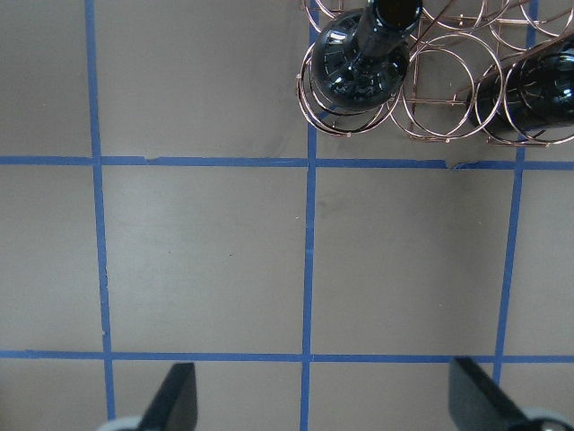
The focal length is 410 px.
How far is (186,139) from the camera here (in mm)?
466

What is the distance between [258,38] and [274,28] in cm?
2.0

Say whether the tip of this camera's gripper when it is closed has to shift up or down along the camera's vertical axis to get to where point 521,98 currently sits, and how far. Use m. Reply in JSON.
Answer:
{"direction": "up", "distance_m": 0.155}

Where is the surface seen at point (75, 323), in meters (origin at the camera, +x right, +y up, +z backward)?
(-0.264, -0.135, -0.503)

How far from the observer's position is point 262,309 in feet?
1.641

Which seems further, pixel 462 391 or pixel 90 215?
pixel 90 215

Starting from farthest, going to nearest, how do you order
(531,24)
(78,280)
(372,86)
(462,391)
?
(78,280)
(531,24)
(372,86)
(462,391)

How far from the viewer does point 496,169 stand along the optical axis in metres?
0.472

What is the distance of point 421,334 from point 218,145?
331 mm

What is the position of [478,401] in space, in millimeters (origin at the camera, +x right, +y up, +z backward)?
(55, -56, -122)

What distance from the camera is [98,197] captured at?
0.477 metres

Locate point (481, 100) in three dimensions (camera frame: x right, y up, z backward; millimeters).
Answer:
(184, 110, -404)

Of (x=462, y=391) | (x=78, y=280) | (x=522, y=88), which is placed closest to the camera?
(x=462, y=391)

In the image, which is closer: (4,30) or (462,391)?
(462,391)

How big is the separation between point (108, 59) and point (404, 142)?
338 mm

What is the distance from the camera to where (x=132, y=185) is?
475 mm

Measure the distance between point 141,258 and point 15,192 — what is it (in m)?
0.161

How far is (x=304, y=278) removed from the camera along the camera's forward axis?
49.4 centimetres

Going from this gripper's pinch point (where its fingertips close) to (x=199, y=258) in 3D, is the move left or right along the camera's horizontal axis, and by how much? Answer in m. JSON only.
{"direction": "left", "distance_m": 0.120}

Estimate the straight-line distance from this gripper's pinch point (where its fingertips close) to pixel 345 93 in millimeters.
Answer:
205

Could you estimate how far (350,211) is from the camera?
0.480 metres

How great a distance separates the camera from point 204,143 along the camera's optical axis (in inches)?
18.39

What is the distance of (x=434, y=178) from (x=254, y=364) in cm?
31.1

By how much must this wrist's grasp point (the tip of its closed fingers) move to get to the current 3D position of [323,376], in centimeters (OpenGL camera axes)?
(2.8, -14.3, -35.5)

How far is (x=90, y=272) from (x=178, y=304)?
0.110 meters

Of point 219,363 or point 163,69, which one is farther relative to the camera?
point 219,363

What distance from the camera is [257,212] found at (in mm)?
480
